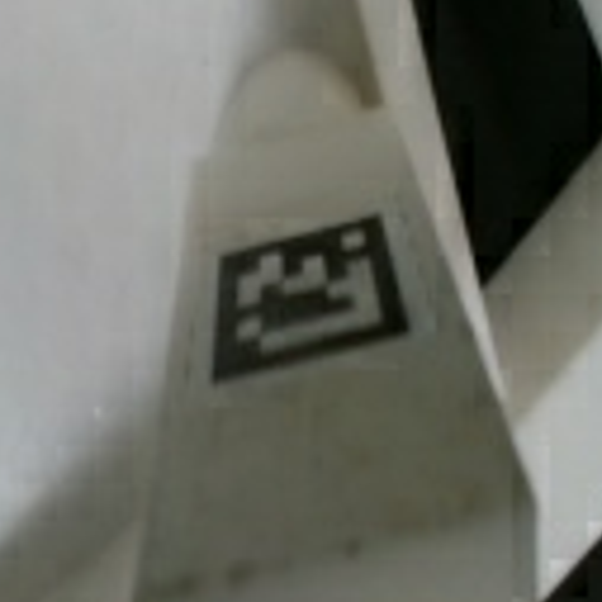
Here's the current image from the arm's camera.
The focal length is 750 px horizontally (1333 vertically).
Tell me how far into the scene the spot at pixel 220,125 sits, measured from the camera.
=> 5.5 inches
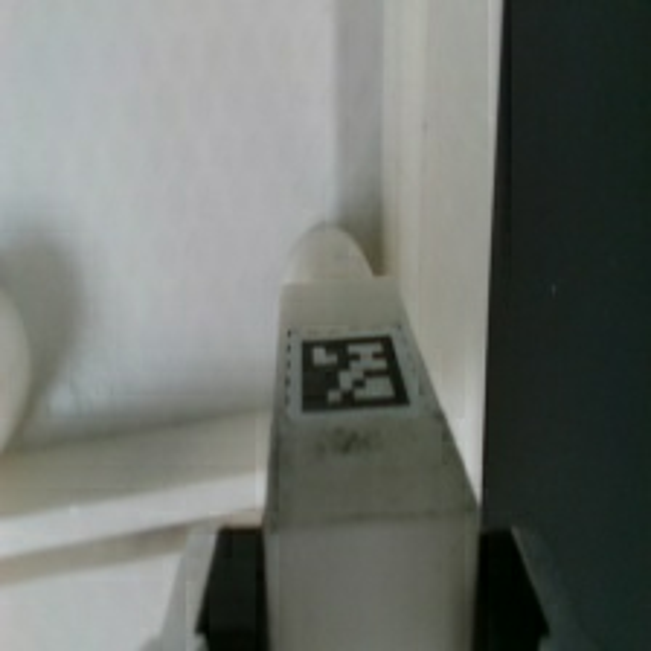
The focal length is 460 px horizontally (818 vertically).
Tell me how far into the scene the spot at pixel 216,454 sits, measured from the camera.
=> 5.9 inches
